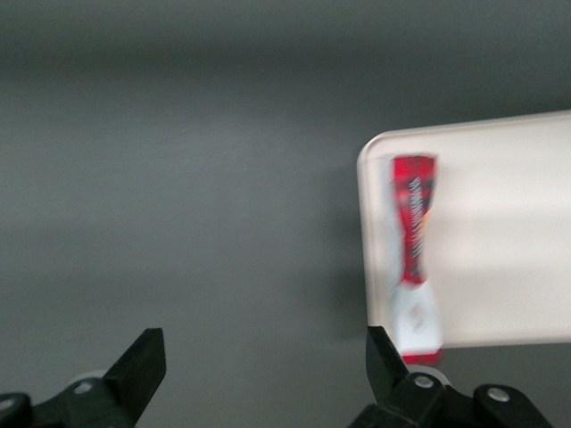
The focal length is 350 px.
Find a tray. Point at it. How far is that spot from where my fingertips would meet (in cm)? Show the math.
Where the fingertips would meet: at (262, 329), depth ≈ 16.3 cm
Tray: at (508, 232), depth ≈ 41.5 cm
Ahead = object depth - fingertip depth = 41.5 - 16.3 = 25.2 cm
Right of the fingertips ≈ 27.9 cm
Down from the fingertips ≈ -3.6 cm
Distance = sqrt(ahead^2 + right^2 + down^2) = sqrt(25.2^2 + 27.9^2 + (-3.6)^2) = 37.8 cm
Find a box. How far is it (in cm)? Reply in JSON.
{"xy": [412, 242], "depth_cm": 31.9}
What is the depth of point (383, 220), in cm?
42.8
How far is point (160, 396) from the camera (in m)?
0.50
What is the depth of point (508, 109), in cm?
39.5
